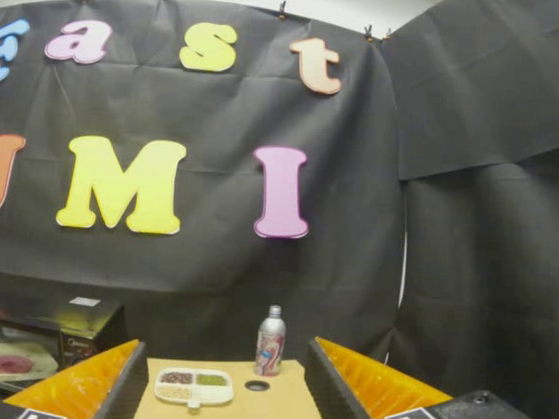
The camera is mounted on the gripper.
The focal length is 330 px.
distance from camera to the spot at column 164, row 148:
84.5 cm.
line length the spot at column 321, row 124 to the spot at column 270, row 353:
78.3 cm.
range to the spot at column 86, row 255:
71.6 cm.
the spot at column 321, row 124 camera depth:
100.8 cm.
depth order the spot at column 182, row 397 vs the spot at column 270, row 353 - farther:
The spot at column 270, row 353.
